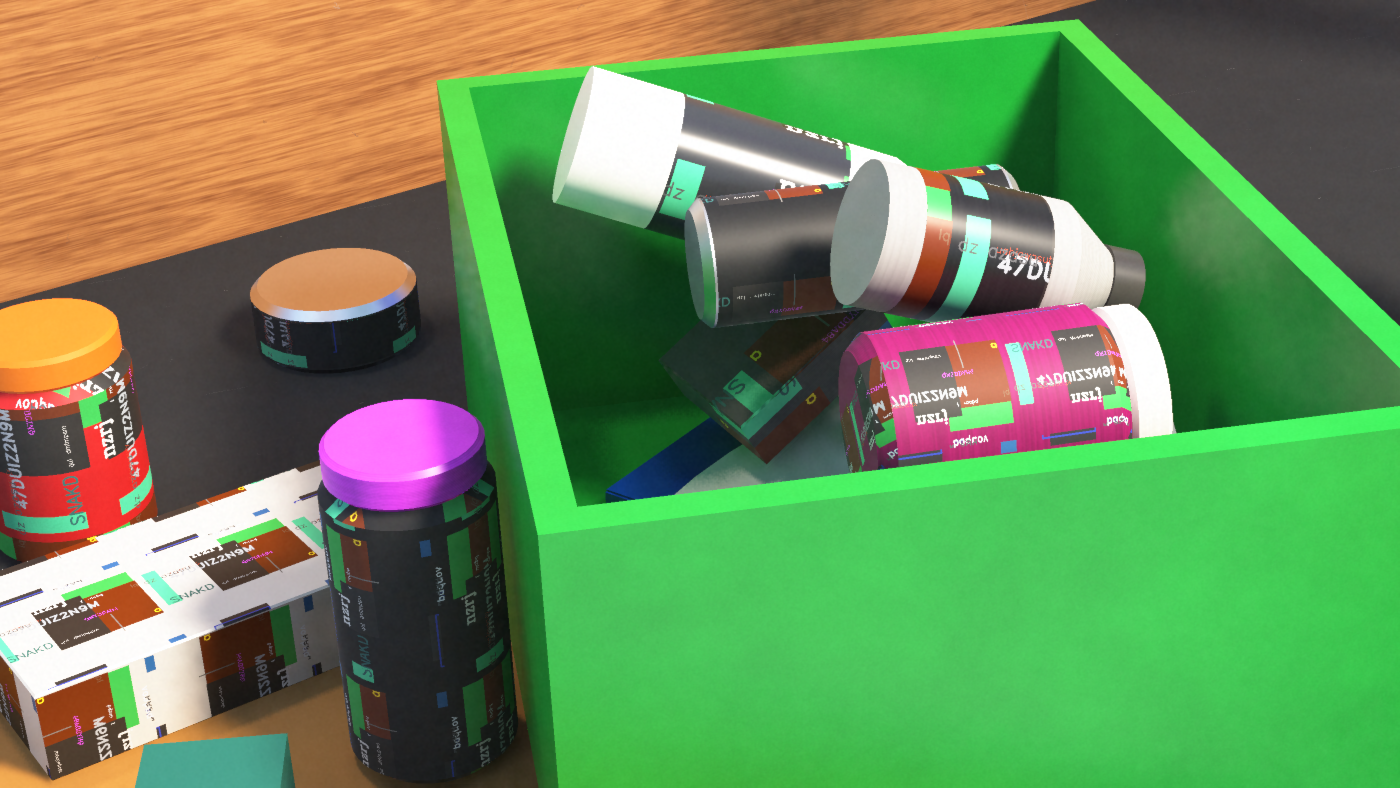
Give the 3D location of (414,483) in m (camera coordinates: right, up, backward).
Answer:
(-0.098, -0.031, -0.768)

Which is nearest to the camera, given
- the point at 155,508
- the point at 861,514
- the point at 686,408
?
the point at 861,514

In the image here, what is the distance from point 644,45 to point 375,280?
0.328 m

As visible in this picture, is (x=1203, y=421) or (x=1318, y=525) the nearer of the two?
(x=1318, y=525)

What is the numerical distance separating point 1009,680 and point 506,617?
0.663 ft

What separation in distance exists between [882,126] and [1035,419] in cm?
28.7

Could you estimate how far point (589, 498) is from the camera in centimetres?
100.5

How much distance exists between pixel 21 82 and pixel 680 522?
2.167 ft

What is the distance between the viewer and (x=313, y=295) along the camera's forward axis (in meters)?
1.136

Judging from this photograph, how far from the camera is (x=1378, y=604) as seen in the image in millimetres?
726

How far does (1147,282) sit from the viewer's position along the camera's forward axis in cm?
95.8

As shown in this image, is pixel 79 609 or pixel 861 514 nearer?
pixel 861 514

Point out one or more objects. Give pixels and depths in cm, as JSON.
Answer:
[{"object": "can", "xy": [335, 310], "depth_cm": 112.0}]

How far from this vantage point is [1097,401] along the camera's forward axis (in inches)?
31.20

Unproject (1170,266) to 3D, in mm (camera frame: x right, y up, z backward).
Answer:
(195, 53, -928)

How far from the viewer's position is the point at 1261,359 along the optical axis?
33.24 inches

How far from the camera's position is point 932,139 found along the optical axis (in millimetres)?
1049

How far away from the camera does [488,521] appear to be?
2.607ft
